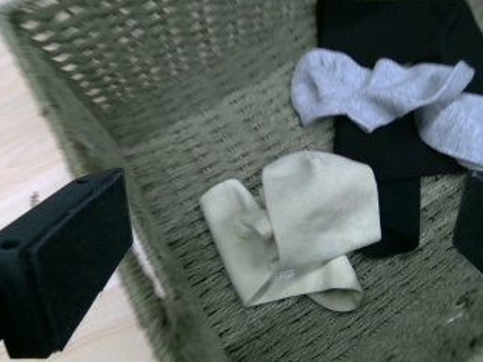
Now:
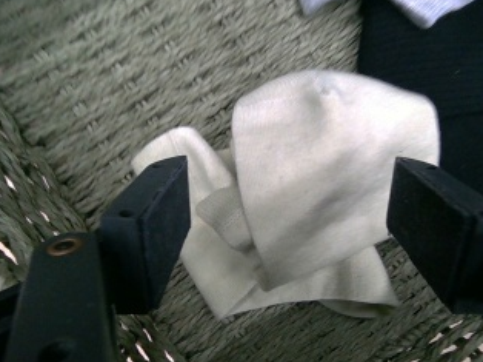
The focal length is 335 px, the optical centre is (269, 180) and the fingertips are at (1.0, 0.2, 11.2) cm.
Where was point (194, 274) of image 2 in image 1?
[231, 272]
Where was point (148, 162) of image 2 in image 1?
[210, 198]
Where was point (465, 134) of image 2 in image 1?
[398, 192]
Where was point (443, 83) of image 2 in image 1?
[382, 162]
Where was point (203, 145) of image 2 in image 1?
[244, 188]
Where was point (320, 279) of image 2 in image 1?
[313, 278]
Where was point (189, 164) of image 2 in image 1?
[236, 199]
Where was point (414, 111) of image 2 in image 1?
[361, 171]
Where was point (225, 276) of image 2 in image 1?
[250, 273]
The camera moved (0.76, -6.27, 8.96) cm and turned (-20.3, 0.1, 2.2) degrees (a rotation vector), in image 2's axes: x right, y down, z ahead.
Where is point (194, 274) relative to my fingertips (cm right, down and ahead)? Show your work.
In image 1: (231, 272)
Lens distortion: small
With the camera's turn undone = (231, 272) rotated by (20.3, -0.1, -2.2) degrees = (233, 152)
Disparity in y = 152 - 274 = -122 px
Pixels from centre = 152 - 180 = -28 px
Depth = (focal length · move down - pixels from centre · move ahead) / disparity = (335 · (-6.27) - (-28) · 8.96) / (-122) = (-2100.45 - (-250.88)) / (-122) = -1849.57 / (-122) = 15.2 cm
Right of the camera = (x - centre x) · depth / focal length = (194 - 269) · 15.2 / 335 = -3.4 cm
Down from the camera = (y - centre y) · depth / focal length = (274 - 180) · 15.2 / 335 = 4.3 cm
Offset = (right, down, depth) - fingertips = (-3.4, 4.3, 15.2) - (1.0, 0.2, 11.2) = (-4.4, 4.1, 4.0) cm
Would closing now pinch that exact spot? no
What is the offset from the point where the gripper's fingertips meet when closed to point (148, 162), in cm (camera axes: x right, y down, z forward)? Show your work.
In image 1: (210, 198)
Lens distortion: small
With the camera's turn undone = (210, 198) rotated by (20.3, -0.1, -2.2) degrees = (205, 79)
Disparity in y = 79 - 162 = -83 px
Pixels from centre = 79 - 180 = -101 px
Depth = (focal length · move down - pixels from centre · move ahead) / disparity = (335 · (-6.27) - (-101) · 8.96) / (-83) = (-2100.45 - (-904.96)) / (-83) = -1195.49 / (-83) = 14.4 cm
Right of the camera = (x - centre x) · depth / focal length = (148 - 269) · 14.4 / 335 = -5.2 cm
Down from the camera = (y - centre y) · depth / focal length = (162 - 180) · 14.4 / 335 = -0.8 cm
Offset = (right, down, depth) - fingertips = (-5.2, -0.8, 14.4) - (1.0, 0.2, 11.2) = (-6.2, -1.0, 3.2) cm
Would closing now pinch that exact spot? no
